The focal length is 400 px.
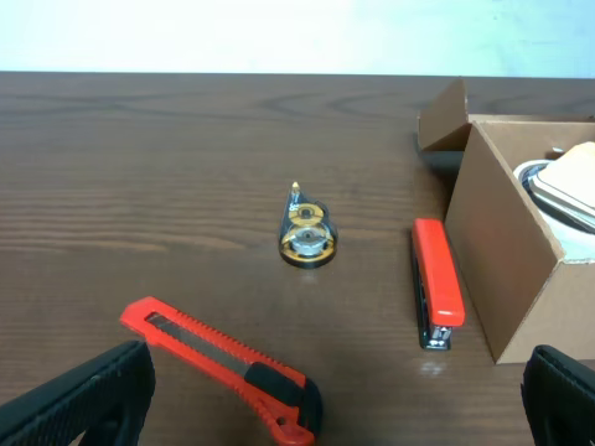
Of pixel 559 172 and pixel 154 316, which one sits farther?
pixel 154 316

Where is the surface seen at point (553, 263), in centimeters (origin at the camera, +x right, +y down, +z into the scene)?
(12.3, 1.9, 18.2)

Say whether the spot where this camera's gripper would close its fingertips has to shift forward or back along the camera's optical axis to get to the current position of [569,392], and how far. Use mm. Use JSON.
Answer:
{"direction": "back", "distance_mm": 22}

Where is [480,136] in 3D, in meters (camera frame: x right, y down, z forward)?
(0.122, -0.058, 0.258)

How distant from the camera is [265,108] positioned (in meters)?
0.502

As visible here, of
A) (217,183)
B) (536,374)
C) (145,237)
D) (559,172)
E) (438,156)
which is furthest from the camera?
(438,156)

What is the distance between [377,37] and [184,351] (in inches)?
18.94

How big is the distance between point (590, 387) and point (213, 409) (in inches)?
8.10

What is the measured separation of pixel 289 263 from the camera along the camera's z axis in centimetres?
30.9

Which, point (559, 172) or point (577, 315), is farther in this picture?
point (559, 172)

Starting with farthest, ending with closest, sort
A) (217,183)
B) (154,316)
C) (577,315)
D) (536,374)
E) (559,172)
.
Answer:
(217,183) > (154,316) > (559,172) > (577,315) > (536,374)

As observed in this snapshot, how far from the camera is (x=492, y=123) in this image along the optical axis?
0.902 feet

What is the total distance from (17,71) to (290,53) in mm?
375

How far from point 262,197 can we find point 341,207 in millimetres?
73

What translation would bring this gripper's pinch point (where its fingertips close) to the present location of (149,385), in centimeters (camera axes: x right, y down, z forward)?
(-4.5, 0.6, 0.8)

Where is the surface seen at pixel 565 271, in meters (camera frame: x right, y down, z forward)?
(0.129, 0.024, 0.181)

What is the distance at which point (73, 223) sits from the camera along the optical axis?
1.154ft

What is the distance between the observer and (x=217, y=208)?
362 millimetres

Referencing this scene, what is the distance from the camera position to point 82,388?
0.249 ft

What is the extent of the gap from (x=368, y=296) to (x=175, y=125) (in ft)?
1.021

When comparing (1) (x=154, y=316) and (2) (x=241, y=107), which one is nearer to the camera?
(1) (x=154, y=316)

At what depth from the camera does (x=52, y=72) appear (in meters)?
0.585

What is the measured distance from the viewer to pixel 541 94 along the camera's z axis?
1.747 ft

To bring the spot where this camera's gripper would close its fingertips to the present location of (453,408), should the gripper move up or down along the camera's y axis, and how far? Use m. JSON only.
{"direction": "down", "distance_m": 0.074}

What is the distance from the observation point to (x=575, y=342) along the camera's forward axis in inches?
9.01

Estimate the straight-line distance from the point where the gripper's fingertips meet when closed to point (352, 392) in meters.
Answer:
0.157

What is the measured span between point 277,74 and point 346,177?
0.852 feet
